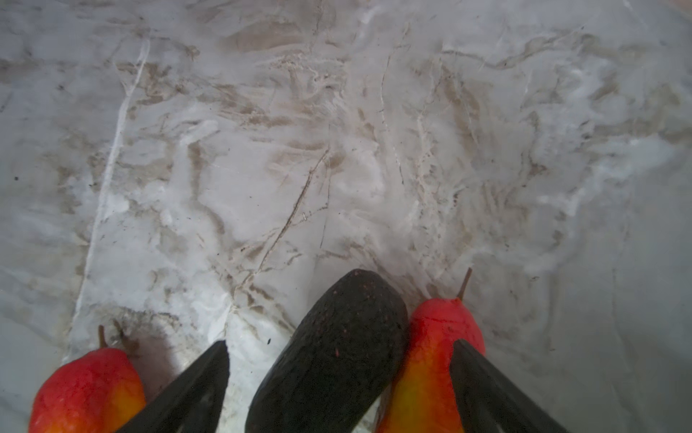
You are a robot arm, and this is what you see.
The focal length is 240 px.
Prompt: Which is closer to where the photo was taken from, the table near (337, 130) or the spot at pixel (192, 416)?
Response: The spot at pixel (192, 416).

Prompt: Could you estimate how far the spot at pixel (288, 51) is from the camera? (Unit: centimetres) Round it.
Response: 20 cm.

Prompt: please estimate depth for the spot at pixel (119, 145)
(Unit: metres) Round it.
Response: 0.18 m.

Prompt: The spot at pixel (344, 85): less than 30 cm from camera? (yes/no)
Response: Yes.

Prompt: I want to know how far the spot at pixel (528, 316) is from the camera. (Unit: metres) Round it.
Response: 0.15 m.

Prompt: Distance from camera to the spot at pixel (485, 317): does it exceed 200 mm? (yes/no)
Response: No.

